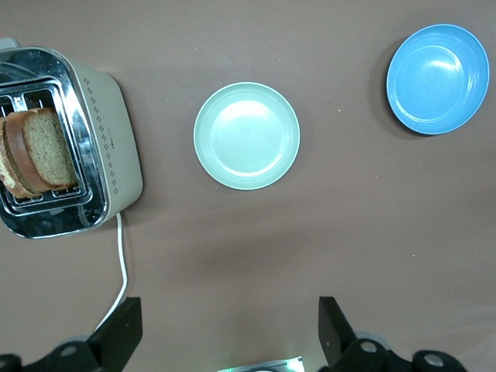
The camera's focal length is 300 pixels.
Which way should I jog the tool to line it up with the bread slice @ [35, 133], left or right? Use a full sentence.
With respect to the fingers, the bread slice @ [35, 133] is located on the left.
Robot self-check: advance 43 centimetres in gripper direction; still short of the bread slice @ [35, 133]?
no
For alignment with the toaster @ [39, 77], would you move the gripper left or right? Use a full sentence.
Aligning the TCP with the toaster @ [39, 77] requires a shift to the left.
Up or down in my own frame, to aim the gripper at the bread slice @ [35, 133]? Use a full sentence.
For pointing at the bread slice @ [35, 133], the required vertical shift in the gripper's frame is up.
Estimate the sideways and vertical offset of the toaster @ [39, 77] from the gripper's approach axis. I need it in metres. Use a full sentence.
The in-plane displacement from the gripper axis to the toaster @ [39, 77] amounts to 0.259 metres to the left and 0.184 metres up.
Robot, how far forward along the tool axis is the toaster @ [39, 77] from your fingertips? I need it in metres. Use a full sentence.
In the pointing direction, the distance still to close between the jaws and the toaster @ [39, 77] is 0.230 metres.
